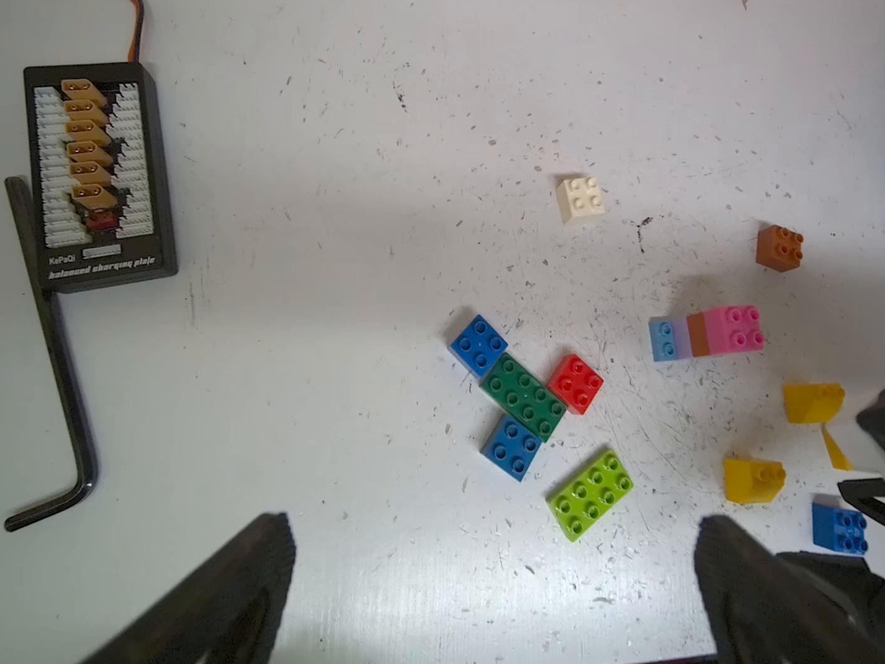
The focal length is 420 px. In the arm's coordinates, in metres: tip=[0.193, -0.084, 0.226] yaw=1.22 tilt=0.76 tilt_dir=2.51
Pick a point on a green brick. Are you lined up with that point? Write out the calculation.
Green brick: pixel (599, 486)
Where the gripper would land if it went straight down: (418, 454)
Gap right in the image ~ 0.133 m
Gap up in the image ~ -0.024 m
Image right, in the arm's axes = (cos(yaw), sin(yaw)) = (cos(1.22), sin(1.22)) = (0.344, 0.939)
Image up, in the arm's axes = (-sin(yaw), cos(yaw)) = (-0.939, 0.344)
Move = gap right * image right + gap up * image up = 0.133 * (0.344, 0.939) + (-0.024) * (-0.939, 0.344) = (0.068, 0.117) m
Target = tip + move = (0.193, -0.084) + (0.068, 0.117) = (0.261, 0.033) m
Length of the move = sqrt(0.068**2 + 0.117**2) = 0.135 m
Lined up (within 0.02 m)? 0.135 >= 0.02, so no
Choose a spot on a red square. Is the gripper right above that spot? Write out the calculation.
Red square: pixel (573, 382)
Where the gripper would land if it went straight down: (418, 454)
Gap right in the image ~ 0.113 m
Gap up in the image ~ 0.048 m
Image right, in the arm's axes = (cos(yaw), sin(yaw)) = (cos(1.22), sin(1.22)) = (0.344, 0.939)
Image up, in the arm's axes = (-sin(yaw), cos(yaw)) = (-0.939, 0.344)
Move = gap right * image right + gap up * image up = 0.113 * (0.344, 0.939) + 0.048 * (-0.939, 0.344) = (-0.006, 0.123) m
Target = tip + move = (0.193, -0.084) + (-0.006, 0.123) = (0.187, 0.039) m
Length of the move = sqrt((-0.006)**2 + 0.123**2) = 0.123 m
Lined up (within 0.02 m)? 0.123 >= 0.02, so no
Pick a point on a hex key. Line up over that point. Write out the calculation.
Hex key: pixel (54, 505)
Where the gripper would land if it went straight down: (418, 454)
Gap right in the image ~ -0.210 m
Gap up in the image ~ -0.023 m
Image right, in the arm's axes = (cos(yaw), sin(yaw)) = (cos(1.22), sin(1.22)) = (0.344, 0.939)
Image up, in the arm's axes = (-sin(yaw), cos(yaw)) = (-0.939, 0.344)
Move = gap right * image right + gap up * image up = -0.210 * (0.344, 0.939) + (-0.023) * (-0.939, 0.344) = (-0.051, -0.205) m
Target = tip + move = (0.193, -0.084) + (-0.051, -0.205) = (0.142, -0.289) m
Length of the move = sqrt((-0.051)**2 + (-0.205)**2) = 0.211 m
Lined up already (within 0.02 m)? 0.211 >= 0.02, so no
